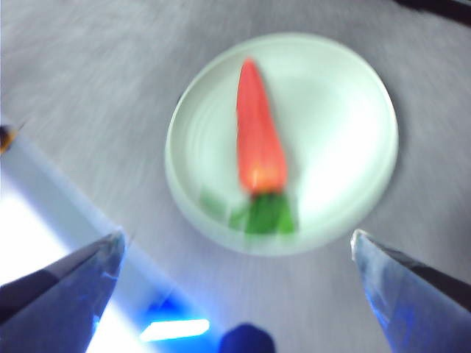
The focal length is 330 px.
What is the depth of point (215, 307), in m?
0.287
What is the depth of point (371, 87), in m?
0.278
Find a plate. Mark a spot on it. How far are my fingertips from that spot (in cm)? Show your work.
Where the fingertips would meet: pixel (241, 239), depth: about 13.4 cm
Plate: pixel (338, 132), depth: about 29.4 cm
Forward = object depth - fingertip depth = 29.4 - 13.4 = 16.0 cm
Right of the fingertips: about 8.6 cm
Down from the fingertips: about -6.4 cm
Straight-line distance = sqrt(forward^2 + right^2 + down^2) = sqrt(16.0^2 + 8.6^2 + (-6.4)^2) = 19.3 cm
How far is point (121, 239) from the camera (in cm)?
10.4
